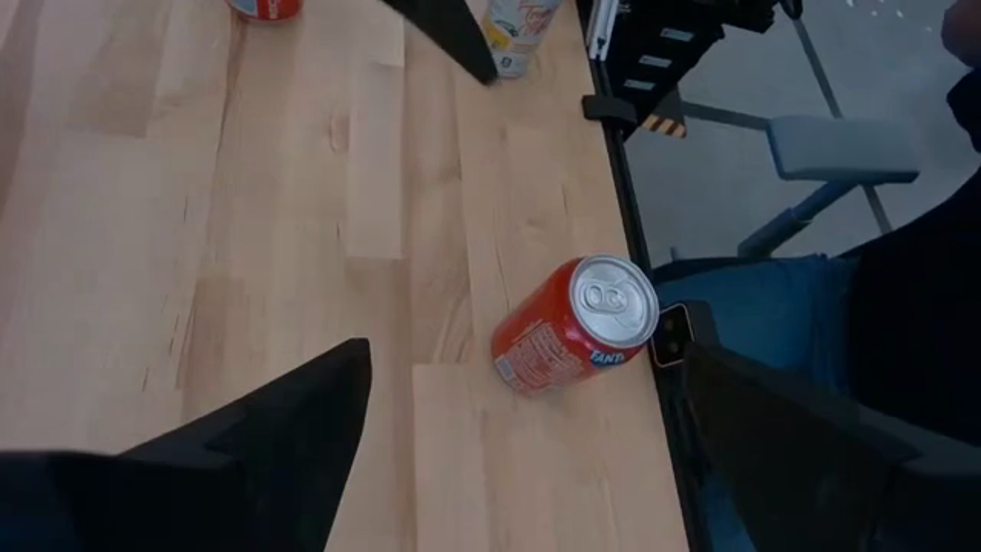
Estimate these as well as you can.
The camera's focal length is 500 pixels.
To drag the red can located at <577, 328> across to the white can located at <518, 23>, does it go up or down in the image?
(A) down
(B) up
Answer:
B
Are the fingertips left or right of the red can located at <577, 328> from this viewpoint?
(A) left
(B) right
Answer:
A
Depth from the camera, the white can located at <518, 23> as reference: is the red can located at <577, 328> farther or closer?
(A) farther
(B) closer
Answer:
B
